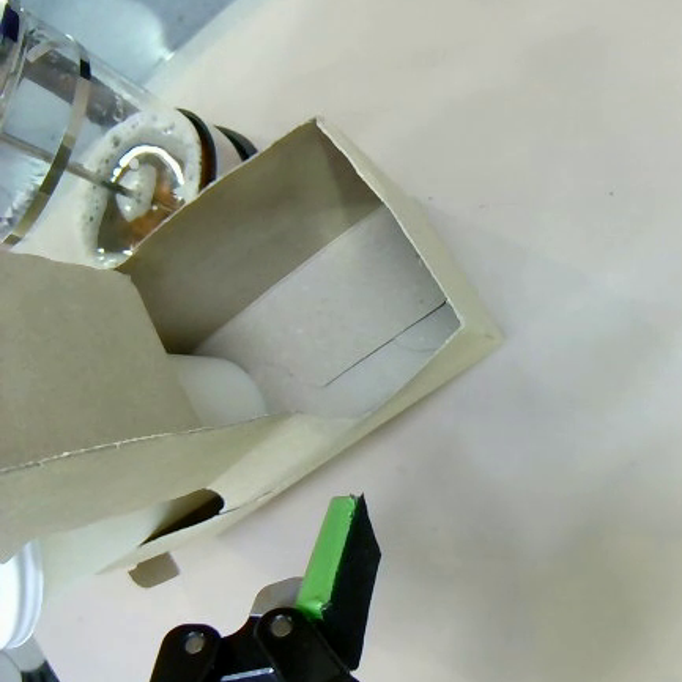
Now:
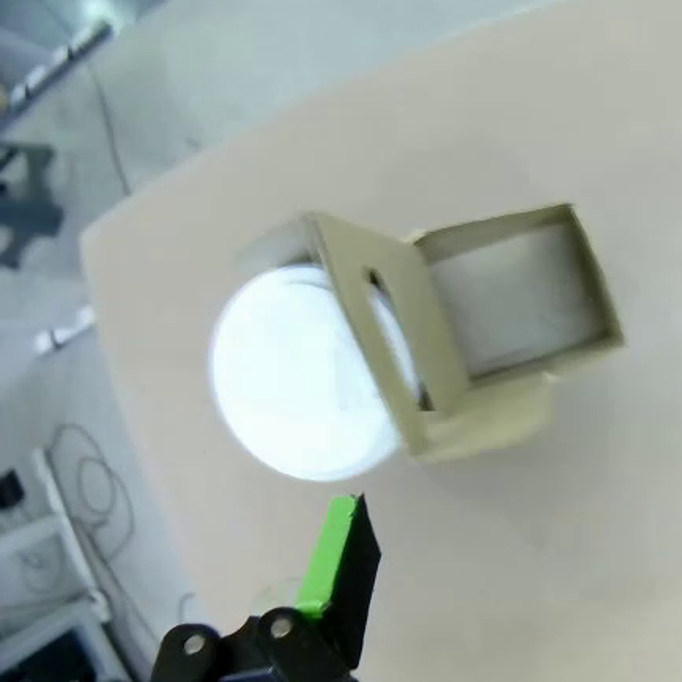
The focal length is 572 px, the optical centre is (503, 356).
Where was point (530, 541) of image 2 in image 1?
[481, 675]
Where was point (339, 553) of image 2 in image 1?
on the gripper
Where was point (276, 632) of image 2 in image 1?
on the gripper
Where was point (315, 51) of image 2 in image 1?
hidden
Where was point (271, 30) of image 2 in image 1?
hidden
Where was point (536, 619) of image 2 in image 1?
out of view
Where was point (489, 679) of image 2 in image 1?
out of view
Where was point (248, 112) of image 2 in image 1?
hidden
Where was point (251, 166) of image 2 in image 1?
[54, 256]
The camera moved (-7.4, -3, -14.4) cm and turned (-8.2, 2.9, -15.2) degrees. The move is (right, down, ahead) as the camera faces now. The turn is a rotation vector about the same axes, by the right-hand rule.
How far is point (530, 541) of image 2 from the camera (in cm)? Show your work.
Same point in image 1: (481, 675)
Lens distortion: too large to triangulate
Depth ≈ 39.2 cm
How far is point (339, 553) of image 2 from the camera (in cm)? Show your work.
Same point in image 1: it moves with the camera, so can't triangulate
Depth ≈ 11.0 cm
